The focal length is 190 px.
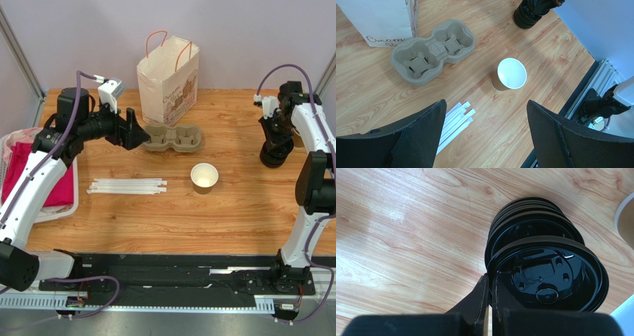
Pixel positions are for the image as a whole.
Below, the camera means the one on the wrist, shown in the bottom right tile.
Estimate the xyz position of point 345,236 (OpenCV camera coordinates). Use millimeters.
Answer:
(-184, -21, 248)

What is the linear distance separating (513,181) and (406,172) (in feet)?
0.385

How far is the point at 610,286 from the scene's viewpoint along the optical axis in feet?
0.874

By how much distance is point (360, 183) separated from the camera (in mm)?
214

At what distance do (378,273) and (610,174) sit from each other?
12.80 inches

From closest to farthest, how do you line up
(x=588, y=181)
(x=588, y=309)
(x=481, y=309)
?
(x=481, y=309), (x=588, y=309), (x=588, y=181)

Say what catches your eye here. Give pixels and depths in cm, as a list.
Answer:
- top black lid (548, 275): 13.8 cm

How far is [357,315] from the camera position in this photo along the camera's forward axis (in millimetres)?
326

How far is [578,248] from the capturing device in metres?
0.123

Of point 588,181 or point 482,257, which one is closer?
point 588,181

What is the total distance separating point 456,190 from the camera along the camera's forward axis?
0.697 ft

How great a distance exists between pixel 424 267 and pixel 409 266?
21 mm

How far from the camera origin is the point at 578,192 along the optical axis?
206 millimetres

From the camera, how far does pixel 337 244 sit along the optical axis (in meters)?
0.255

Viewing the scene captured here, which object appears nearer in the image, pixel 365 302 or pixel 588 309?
pixel 588 309

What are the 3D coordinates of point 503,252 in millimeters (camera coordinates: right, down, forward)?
(13, 0, 131)

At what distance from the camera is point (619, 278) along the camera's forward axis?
0.259 metres
